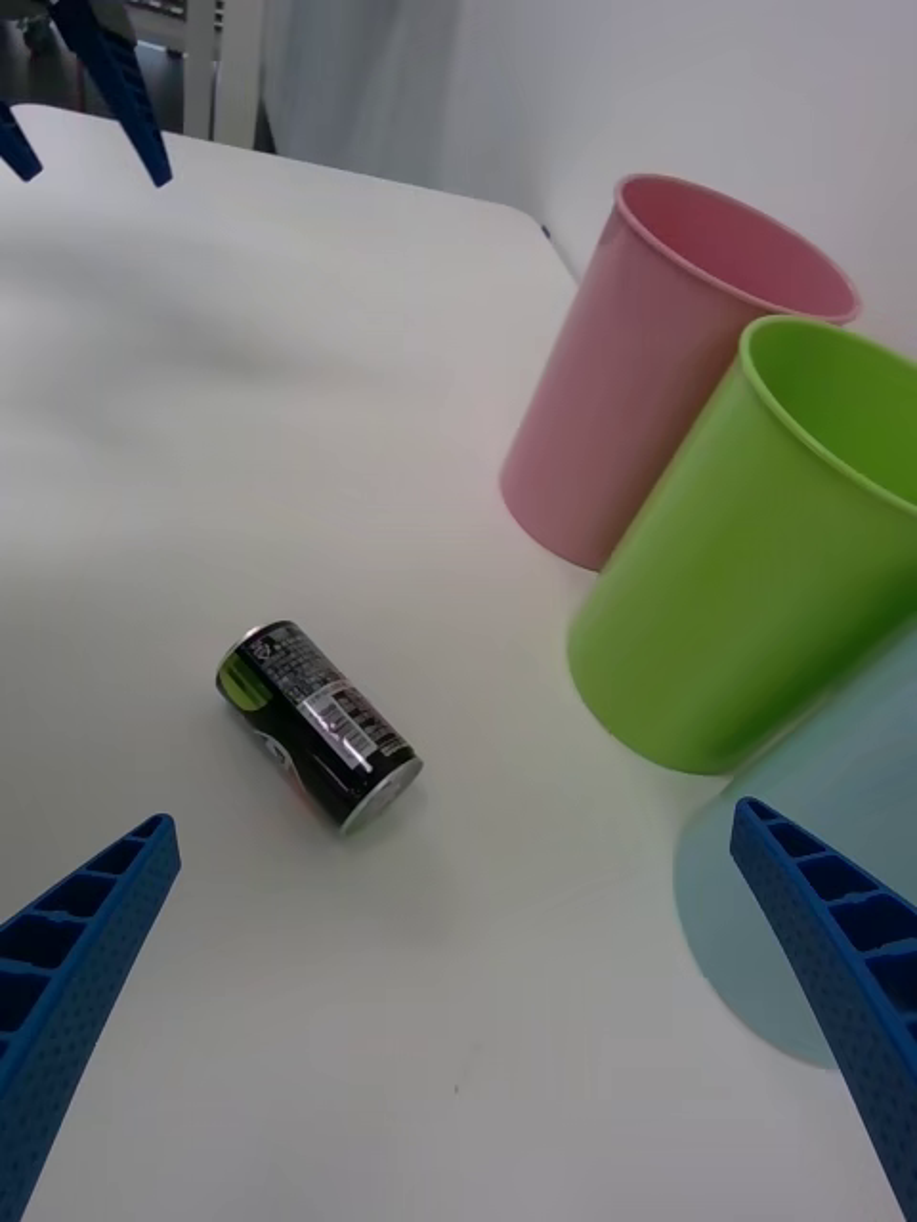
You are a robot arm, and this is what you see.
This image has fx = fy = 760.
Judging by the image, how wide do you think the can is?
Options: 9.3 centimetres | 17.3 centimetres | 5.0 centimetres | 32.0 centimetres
5.0 centimetres
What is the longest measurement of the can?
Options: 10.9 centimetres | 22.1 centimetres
10.9 centimetres
